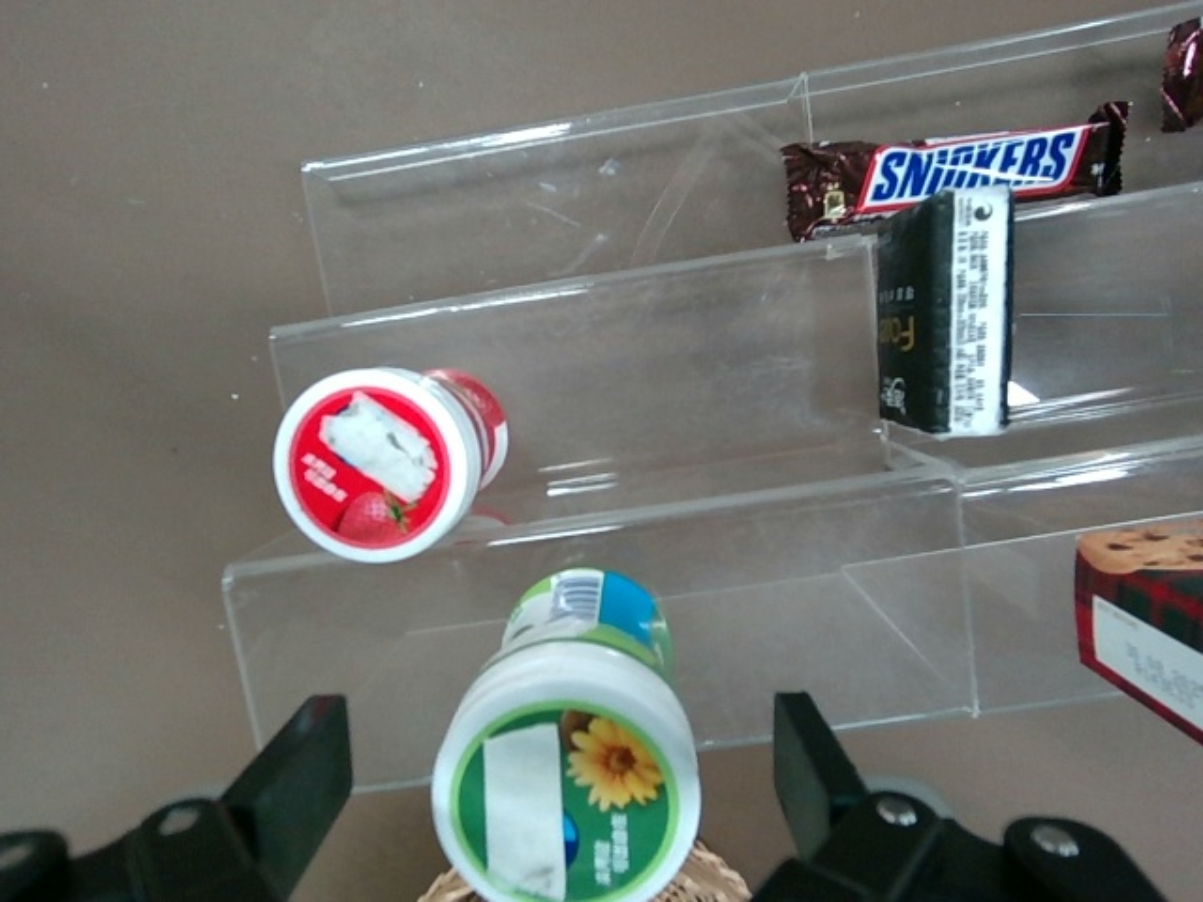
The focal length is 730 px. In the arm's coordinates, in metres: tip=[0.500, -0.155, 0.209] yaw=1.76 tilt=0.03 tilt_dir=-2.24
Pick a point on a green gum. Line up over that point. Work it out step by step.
Green gum: pixel (568, 790)
Going straight down, the gripper lands at: (564, 700)
Error right in the image ≈ 0.002 m
Error up in the image ≈ -0.012 m
Image right, in the arm's axes = (cos(yaw), sin(yaw)) = (cos(1.76), sin(1.76)) = (-0.188, 0.982)
Image up, in the arm's axes = (-sin(yaw), cos(yaw)) = (-0.982, -0.188)
Move = error right × image right + error up × image up = 0.002 × (-0.188, 0.982) + (-0.012) × (-0.982, -0.188) = (0.011, 0.004) m
Goal = tip + move = (0.500, -0.155) + (0.011, 0.004) = (0.511, -0.151) m
Length of the move = √(0.011² + 0.004²) = 0.012 m
Lined up to begin with (within 0.02 m)? 0.012 < 0.02, so yes
